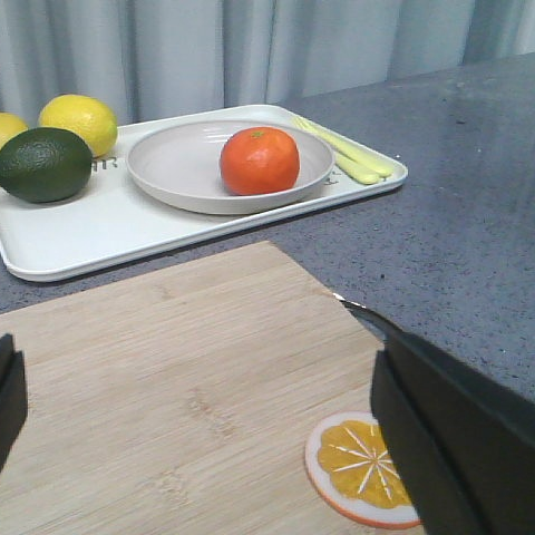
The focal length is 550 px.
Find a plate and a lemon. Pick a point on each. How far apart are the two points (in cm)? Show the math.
Plate: pixel (173, 164), depth ≈ 57.2 cm
Lemon: pixel (81, 114), depth ≈ 54.3 cm
Gap across the image ≈ 10.0 cm
Depth gap = 57.2 - 54.3 = 2.9 cm
Distance = √(gap across the image² + depth gap²) = √(10.0² + 2.9²) = 10.4 cm
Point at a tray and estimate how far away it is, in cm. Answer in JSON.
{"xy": [116, 225], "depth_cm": 45.9}
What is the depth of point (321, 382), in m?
0.288
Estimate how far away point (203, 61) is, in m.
0.690
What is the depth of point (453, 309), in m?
0.362
